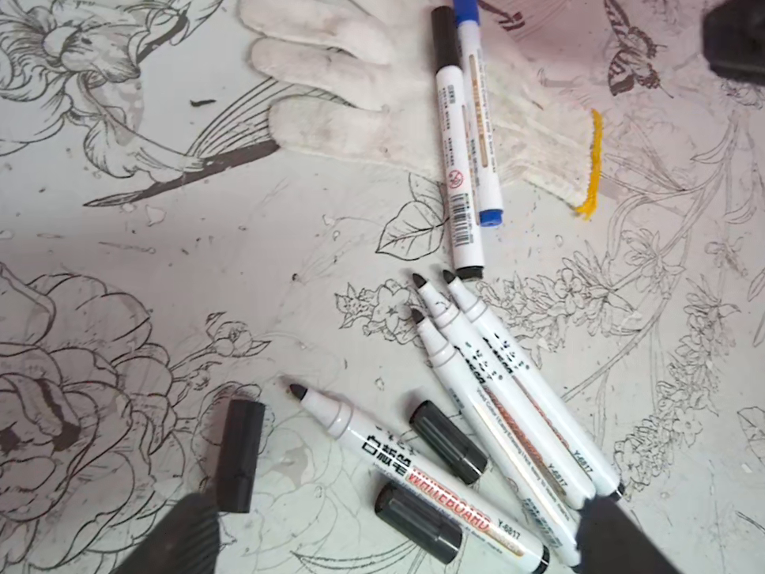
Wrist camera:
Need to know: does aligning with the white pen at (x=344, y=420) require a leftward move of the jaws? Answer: yes
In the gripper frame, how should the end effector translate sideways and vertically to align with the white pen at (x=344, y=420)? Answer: Go 22mm left and 66mm down.
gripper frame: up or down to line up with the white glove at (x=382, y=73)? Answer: It's up in the gripper's frame.
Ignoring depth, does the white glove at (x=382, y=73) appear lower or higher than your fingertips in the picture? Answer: In the picture, the white glove at (x=382, y=73) appears higher than the fingertips.
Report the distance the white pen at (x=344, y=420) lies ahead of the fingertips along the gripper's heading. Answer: 88mm ahead.
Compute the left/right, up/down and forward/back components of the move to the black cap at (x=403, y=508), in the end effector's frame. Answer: Move 1mm right, 94mm down and 73mm forward.
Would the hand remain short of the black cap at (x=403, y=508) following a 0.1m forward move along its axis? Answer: no
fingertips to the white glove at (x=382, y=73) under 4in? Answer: no
